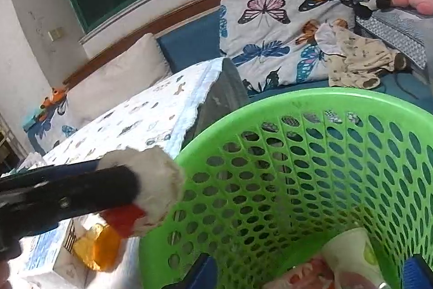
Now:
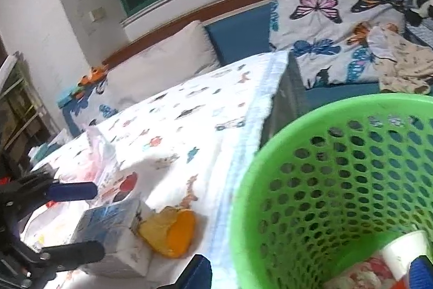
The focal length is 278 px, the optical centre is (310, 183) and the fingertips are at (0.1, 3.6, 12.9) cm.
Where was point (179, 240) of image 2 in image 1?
[106, 254]
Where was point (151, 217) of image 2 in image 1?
[83, 234]
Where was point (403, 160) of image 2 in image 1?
[328, 157]
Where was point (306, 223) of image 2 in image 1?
[234, 230]
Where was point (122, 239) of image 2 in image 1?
[58, 257]
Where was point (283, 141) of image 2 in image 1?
[194, 150]
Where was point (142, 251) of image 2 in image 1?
[78, 267]
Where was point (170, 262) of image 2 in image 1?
[100, 275]
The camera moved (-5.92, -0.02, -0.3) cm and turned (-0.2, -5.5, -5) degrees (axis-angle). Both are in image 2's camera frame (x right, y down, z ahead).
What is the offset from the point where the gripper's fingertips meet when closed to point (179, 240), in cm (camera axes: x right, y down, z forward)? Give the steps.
Match in image 1: (106, 254)
Lens distortion: too large to triangulate
Depth ~ 21.0 cm
Right of the camera ~ -10.8 cm
Down from the camera ~ 4.7 cm
From the fingertips = (right, down, depth) - fingertips = (-10.8, 4.7, 21.0) - (0.1, 3.6, 12.9) = (-10.9, 1.1, 8.1) cm
If I closed now, would that point be between the fingertips? no
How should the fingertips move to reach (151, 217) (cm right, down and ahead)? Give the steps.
Match in image 1: (83, 234)
Lens distortion: too large to triangulate
Depth ~ 22.3 cm
Right of the camera ~ -14.5 cm
Down from the camera ~ 3.1 cm
From the fingertips = (right, down, depth) - fingertips = (-14.5, 3.1, 22.3) - (0.1, 3.6, 12.9) = (-14.6, -0.5, 9.4) cm
If I closed now, would that point be between the fingertips? no
